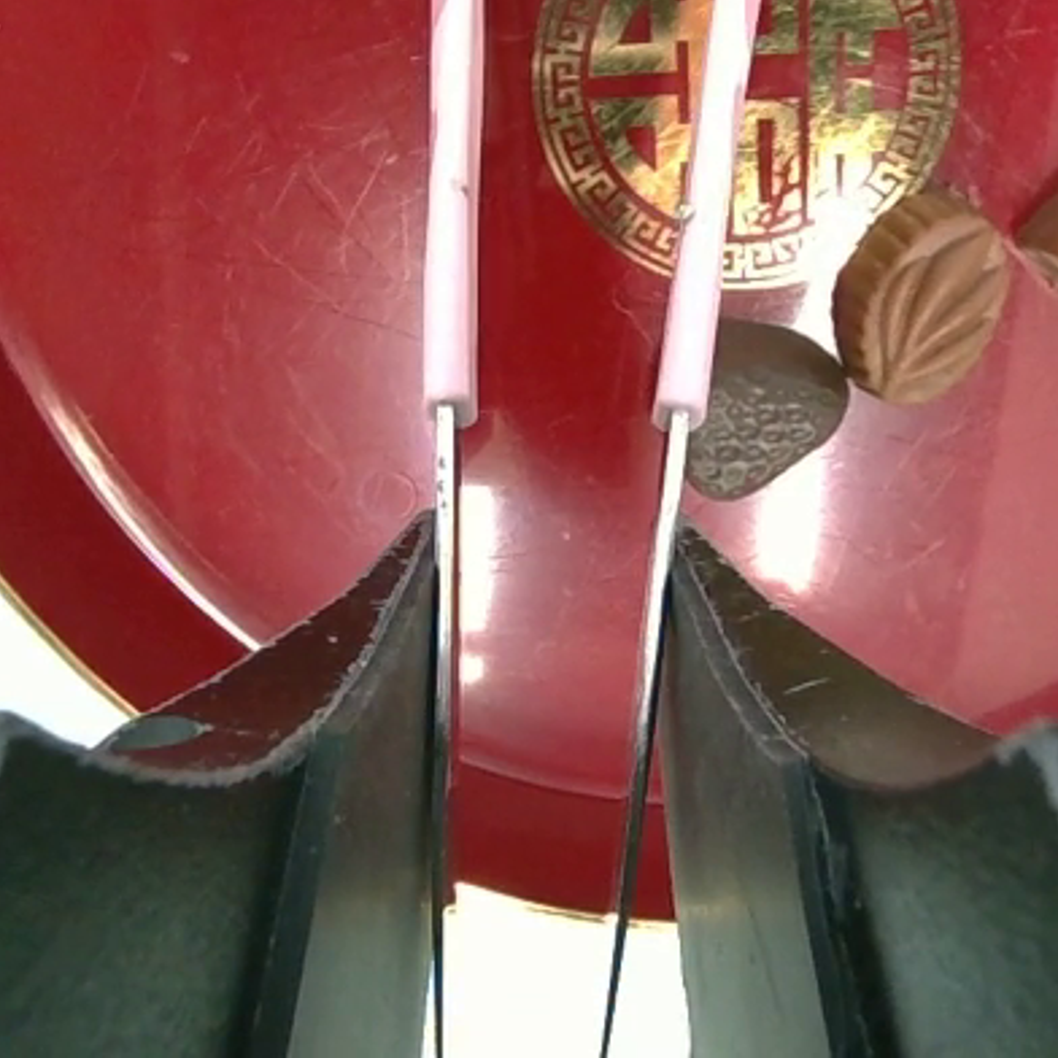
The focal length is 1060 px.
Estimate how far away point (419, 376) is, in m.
0.190
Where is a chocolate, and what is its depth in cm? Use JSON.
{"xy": [921, 295], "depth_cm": 16.6}
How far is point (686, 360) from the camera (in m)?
0.133
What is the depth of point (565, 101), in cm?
17.5
